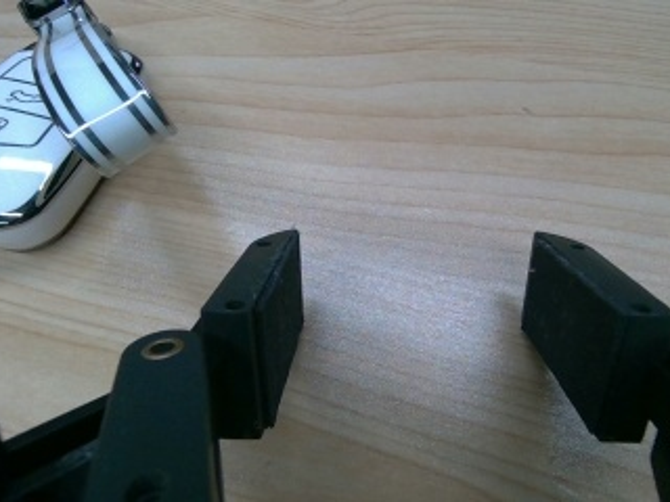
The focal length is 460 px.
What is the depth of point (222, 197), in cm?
12.6
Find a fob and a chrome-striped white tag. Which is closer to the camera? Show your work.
Fob: pixel (7, 160), depth ~ 10.8 cm
Chrome-striped white tag: pixel (101, 88), depth ~ 8.6 cm
Comparison: 8.6 < 10.8
Answer: chrome-striped white tag
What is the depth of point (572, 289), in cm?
7.7
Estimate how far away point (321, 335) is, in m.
0.107
